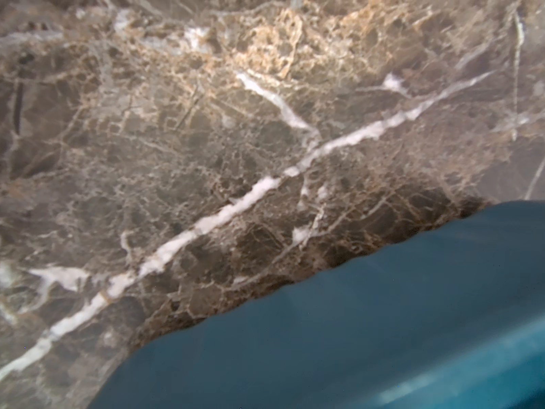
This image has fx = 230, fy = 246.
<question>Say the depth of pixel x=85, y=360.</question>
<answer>About 8.6 cm from the camera.</answer>
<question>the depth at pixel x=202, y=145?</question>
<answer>Roughly 8.4 cm.</answer>
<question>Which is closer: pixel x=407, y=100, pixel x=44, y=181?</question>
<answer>Pretty sure it's pixel x=44, y=181.</answer>
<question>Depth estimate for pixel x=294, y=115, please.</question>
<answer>It's roughly 8.9 cm from the lens.</answer>
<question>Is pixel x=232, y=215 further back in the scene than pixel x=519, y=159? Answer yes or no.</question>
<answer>No</answer>
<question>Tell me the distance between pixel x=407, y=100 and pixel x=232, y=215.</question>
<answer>They're about 8.4 cm apart.</answer>
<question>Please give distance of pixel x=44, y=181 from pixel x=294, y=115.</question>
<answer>Just about 9.2 cm.</answer>
